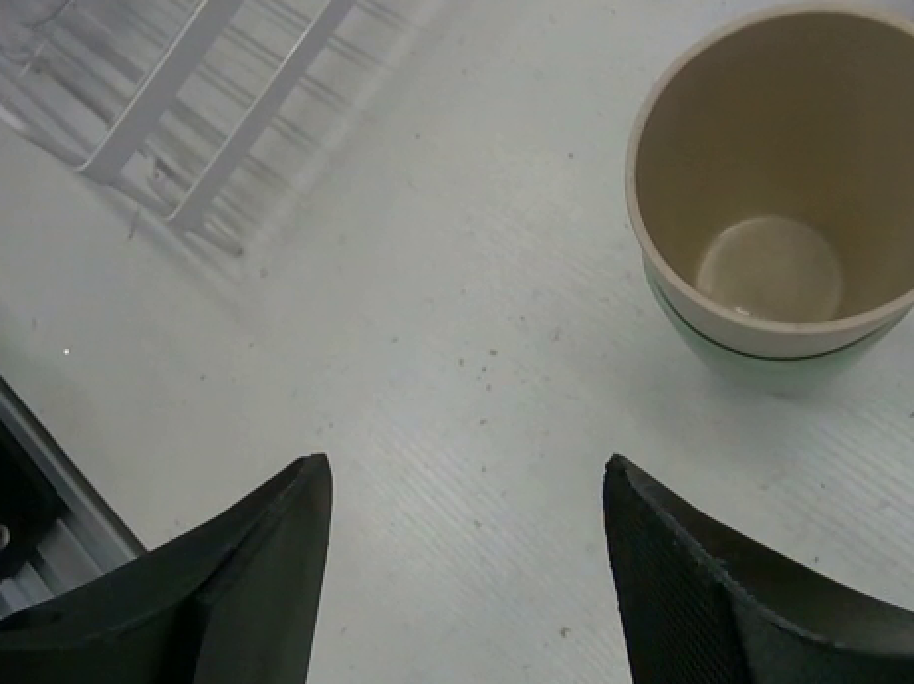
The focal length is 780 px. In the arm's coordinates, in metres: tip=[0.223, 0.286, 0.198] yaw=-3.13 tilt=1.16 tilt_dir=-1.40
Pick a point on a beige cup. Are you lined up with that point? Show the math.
Beige cup: at (811, 155)
Spot straight below the gripper: (625, 514)
Error right in the picture ~ 0.076 m
Error up in the picture ~ 0.097 m
Picture right, in the arm's axes = (cos(yaw), sin(yaw)) = (cos(-3.13), sin(-3.13)) = (-1.000, -0.012)
Picture up, in the arm's axes = (-sin(yaw), cos(yaw)) = (0.012, -1.000)
Move = error right * picture right + error up * picture up = 0.076 * (-1.000, -0.012) + 0.097 * (0.012, -1.000) = (-0.075, -0.098) m
Goal = tip + move = (0.223, 0.286) + (-0.075, -0.098) = (0.148, 0.188) m
Distance to move = sqrt((-0.075)**2 + (-0.098)**2) = 0.123 m
Lined up (within 0.02 m)? 0.123 >= 0.02, so no
